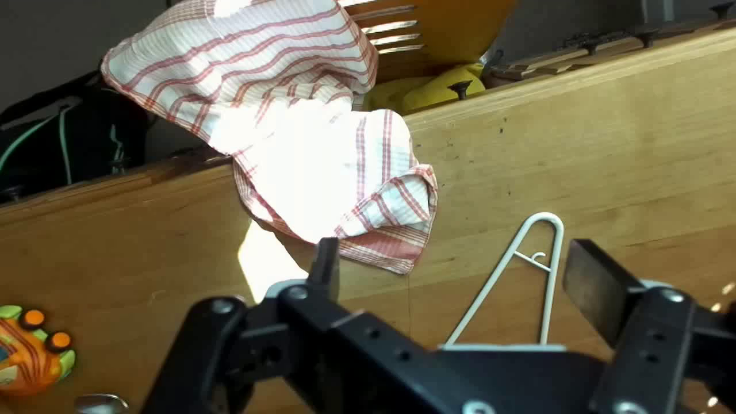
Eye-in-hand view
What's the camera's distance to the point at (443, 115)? 0.441 meters.
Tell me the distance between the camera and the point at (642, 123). 0.424 meters.
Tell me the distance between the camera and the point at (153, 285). 0.532 meters.
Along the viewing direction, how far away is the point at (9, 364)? 0.516 meters.
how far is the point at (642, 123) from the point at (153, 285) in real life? 0.587 meters.
